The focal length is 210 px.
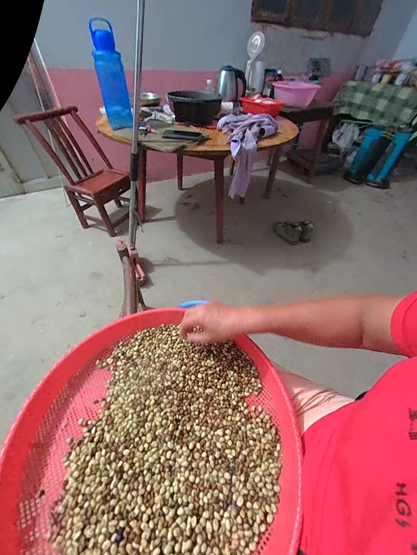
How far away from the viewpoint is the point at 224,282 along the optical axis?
1248 mm

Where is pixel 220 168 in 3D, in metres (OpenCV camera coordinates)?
(0.064, -0.605, 1.171)

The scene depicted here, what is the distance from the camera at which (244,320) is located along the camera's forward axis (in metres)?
0.40

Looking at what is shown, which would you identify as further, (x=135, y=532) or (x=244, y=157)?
(x=244, y=157)

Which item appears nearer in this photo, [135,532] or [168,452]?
[135,532]

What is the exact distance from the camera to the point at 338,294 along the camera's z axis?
3.877ft

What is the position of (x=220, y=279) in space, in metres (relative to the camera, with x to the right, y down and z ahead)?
(0.073, 0.010, 1.250)

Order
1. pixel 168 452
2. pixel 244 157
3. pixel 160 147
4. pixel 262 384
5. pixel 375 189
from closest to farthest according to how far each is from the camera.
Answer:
1. pixel 168 452
2. pixel 262 384
3. pixel 160 147
4. pixel 244 157
5. pixel 375 189

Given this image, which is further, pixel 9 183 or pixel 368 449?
pixel 9 183

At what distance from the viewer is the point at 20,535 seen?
11.27 inches

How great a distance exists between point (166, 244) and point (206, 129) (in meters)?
0.64

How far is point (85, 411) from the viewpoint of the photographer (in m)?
0.42

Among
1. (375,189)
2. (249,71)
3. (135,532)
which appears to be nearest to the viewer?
(135,532)

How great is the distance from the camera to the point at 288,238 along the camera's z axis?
59.92 inches

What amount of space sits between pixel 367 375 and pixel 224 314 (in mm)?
742

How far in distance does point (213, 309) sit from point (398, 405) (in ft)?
0.90

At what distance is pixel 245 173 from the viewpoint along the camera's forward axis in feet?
3.29

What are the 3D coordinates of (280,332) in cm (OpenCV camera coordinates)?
(13.7, 10.4, 40.1)

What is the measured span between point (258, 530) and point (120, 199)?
1.81 meters

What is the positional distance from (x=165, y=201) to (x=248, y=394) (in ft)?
6.11

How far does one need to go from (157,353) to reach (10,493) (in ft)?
0.93

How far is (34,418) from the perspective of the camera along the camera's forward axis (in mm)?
379

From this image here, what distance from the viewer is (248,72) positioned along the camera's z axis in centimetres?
155.1
